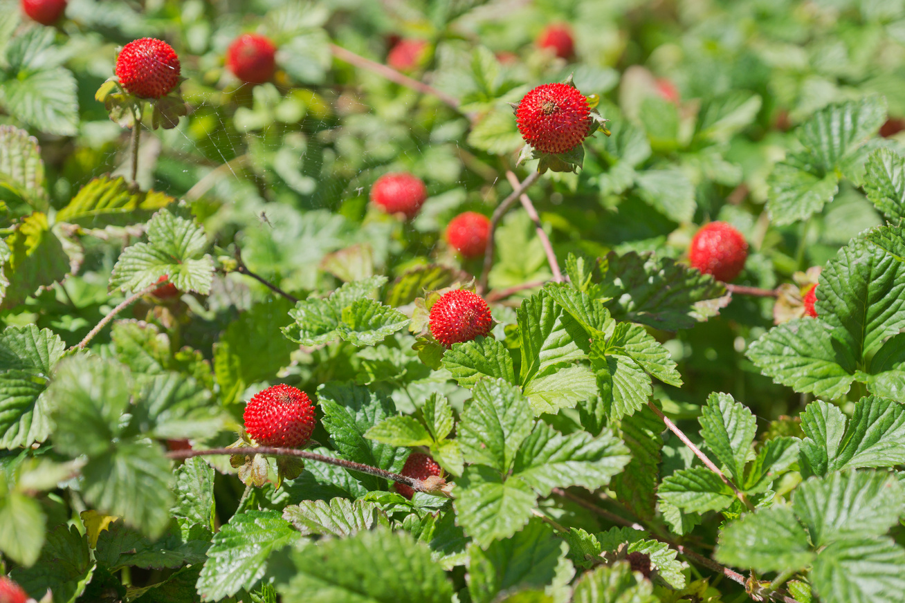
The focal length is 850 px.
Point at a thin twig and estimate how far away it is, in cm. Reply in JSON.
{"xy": [309, 456], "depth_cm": 13.0}
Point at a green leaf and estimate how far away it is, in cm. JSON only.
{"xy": [657, 291], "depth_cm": 16.1}
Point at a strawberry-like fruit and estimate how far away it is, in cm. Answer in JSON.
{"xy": [554, 117], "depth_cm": 14.5}
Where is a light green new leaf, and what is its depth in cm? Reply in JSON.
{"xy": [569, 459], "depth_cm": 12.6}
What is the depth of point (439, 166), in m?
0.217
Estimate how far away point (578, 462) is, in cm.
12.5
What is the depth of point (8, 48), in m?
0.190
